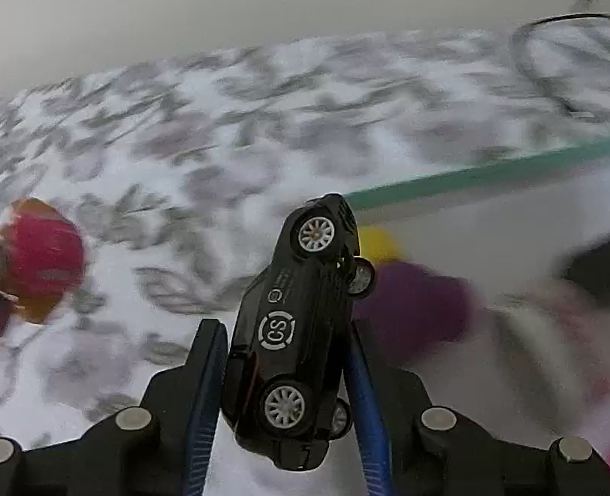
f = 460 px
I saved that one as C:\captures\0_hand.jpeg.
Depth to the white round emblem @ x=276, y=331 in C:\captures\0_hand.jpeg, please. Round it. approx. 11 centimetres
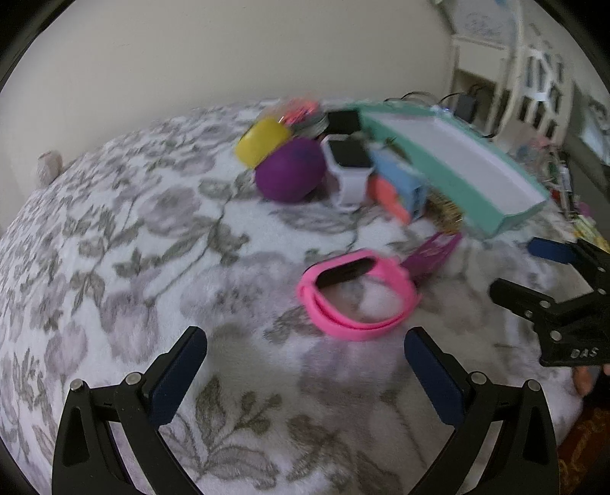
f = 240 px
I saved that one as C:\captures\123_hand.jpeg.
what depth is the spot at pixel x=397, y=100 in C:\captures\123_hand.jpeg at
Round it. approx. 48 centimetres
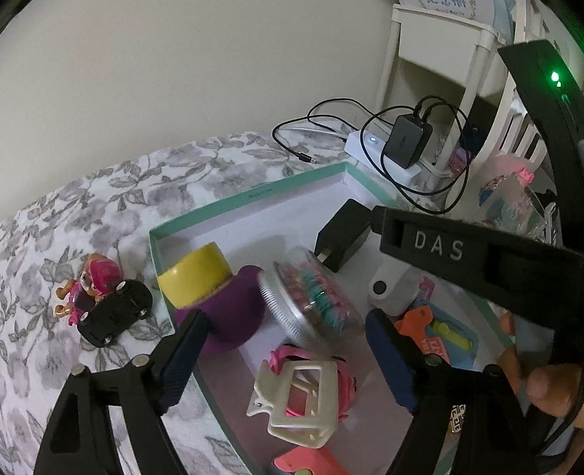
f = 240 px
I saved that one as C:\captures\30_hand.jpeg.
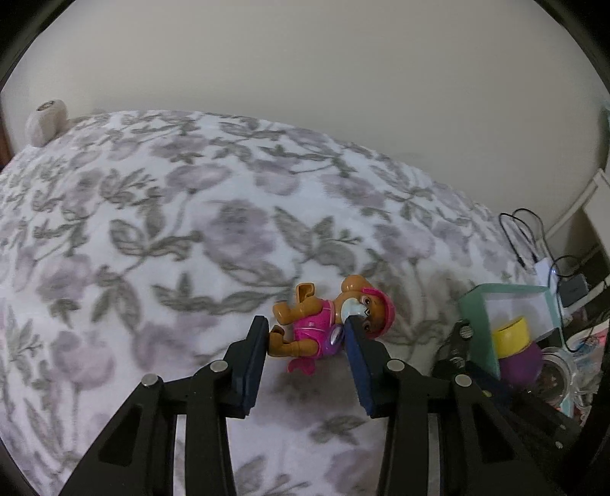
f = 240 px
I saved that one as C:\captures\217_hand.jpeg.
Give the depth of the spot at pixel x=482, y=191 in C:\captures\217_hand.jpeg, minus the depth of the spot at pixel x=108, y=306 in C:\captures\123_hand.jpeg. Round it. 21 centimetres
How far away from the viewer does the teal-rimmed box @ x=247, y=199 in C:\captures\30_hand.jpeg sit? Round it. approx. 23 centimetres
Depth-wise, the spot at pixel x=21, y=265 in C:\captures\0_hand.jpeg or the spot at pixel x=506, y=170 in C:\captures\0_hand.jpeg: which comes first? the spot at pixel x=21, y=265 in C:\captures\0_hand.jpeg
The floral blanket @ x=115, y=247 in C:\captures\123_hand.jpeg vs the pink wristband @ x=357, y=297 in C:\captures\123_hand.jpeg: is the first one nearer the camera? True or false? false
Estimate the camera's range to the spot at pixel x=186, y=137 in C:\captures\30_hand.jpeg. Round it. approx. 36 centimetres
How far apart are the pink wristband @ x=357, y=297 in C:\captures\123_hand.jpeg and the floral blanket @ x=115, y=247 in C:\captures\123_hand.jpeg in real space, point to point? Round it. approx. 20 centimetres
